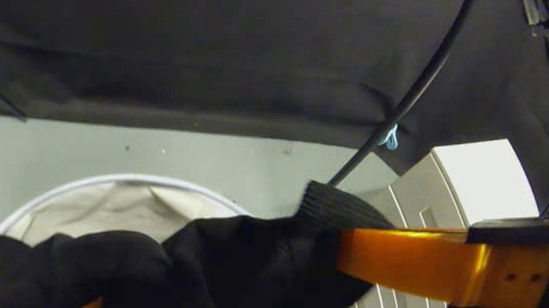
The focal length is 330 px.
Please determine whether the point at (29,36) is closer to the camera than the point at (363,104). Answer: Yes.
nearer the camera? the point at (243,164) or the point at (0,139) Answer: The point at (0,139).
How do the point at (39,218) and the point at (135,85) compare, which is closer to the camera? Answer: The point at (39,218).
